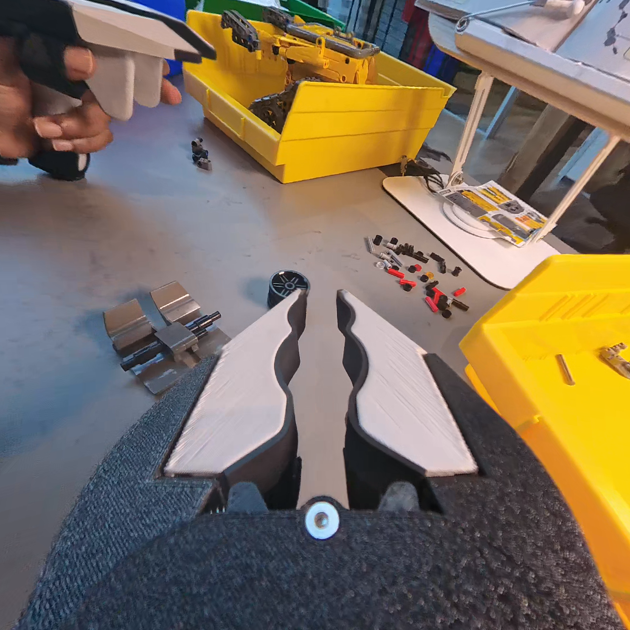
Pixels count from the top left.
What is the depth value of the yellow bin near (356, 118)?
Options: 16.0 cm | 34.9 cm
34.9 cm

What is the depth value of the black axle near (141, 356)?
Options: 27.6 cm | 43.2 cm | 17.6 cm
17.6 cm

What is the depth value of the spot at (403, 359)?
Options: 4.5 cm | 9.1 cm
9.1 cm

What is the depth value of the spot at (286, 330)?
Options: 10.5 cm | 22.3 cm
10.5 cm

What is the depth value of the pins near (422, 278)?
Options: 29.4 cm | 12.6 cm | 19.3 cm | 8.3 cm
29.4 cm

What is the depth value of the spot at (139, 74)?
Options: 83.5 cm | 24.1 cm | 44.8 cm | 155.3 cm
24.1 cm

